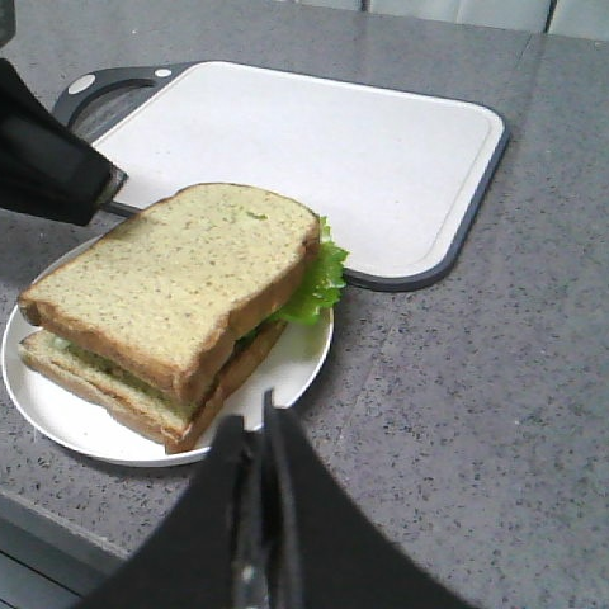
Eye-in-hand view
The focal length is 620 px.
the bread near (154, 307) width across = 0.110m
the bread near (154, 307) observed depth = 0.296m
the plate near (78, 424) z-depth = 0.324m
